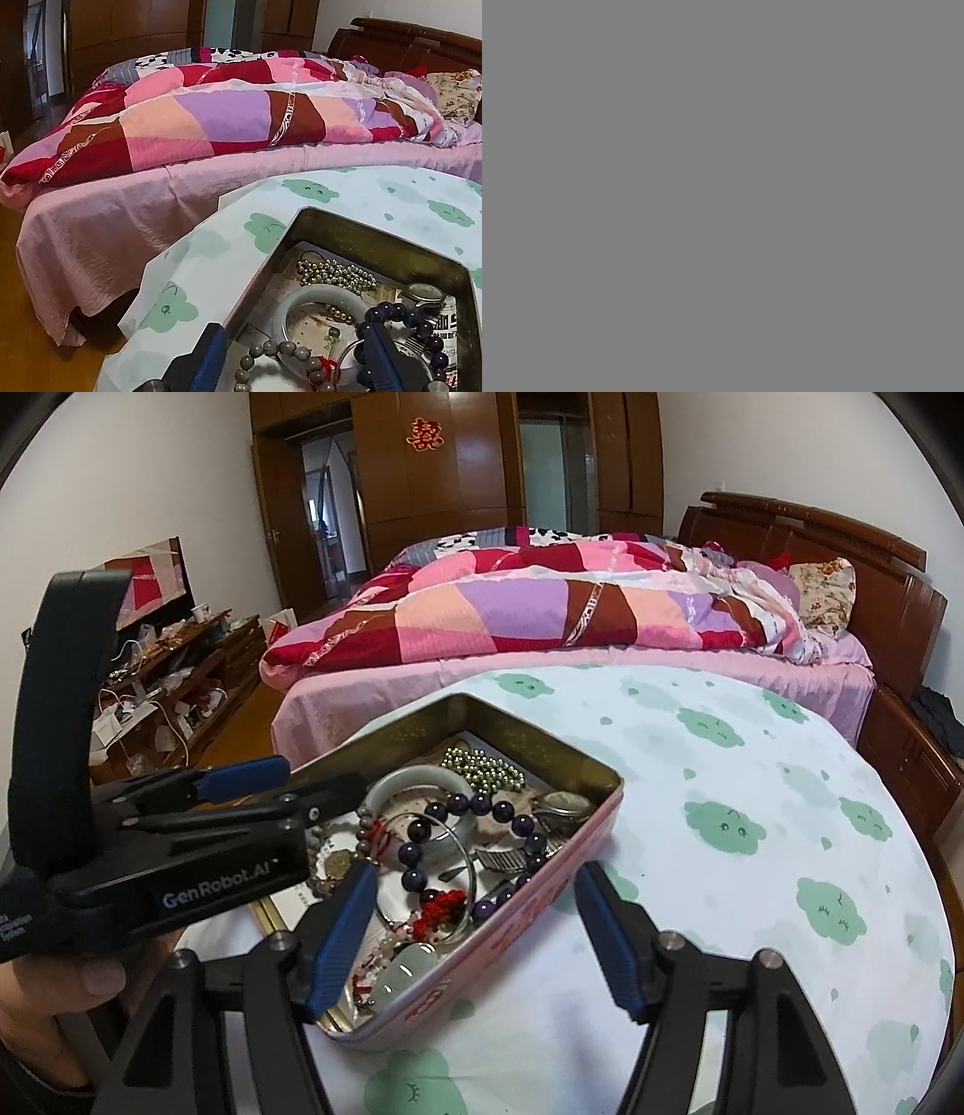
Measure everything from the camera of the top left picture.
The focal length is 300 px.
Estimate depth: the patchwork quilt @ (243, 122). Use centimeters.
77.1 cm

Please verify whether the lens is less than 50 cm from the spot at (316, 94).
no

what depth is the watch @ (426, 294) at
Use centimeters.
18.2 cm

In this picture, how far from the camera is the open metal tin @ (385, 238) in centimeters?
20.9 cm

depth of the spot at (464, 41)
Use centimeters.
129.7 cm

is the camera less than 20 cm away from the spot at (292, 358)
yes

Estimate the real-world distance between the watch @ (426, 294) and the patchwork quilt @ (243, 122). Use centimeters.
66.0 cm

how far away is the spot at (398, 373) from the camera in this shot
Use centimeters.
6.7 cm

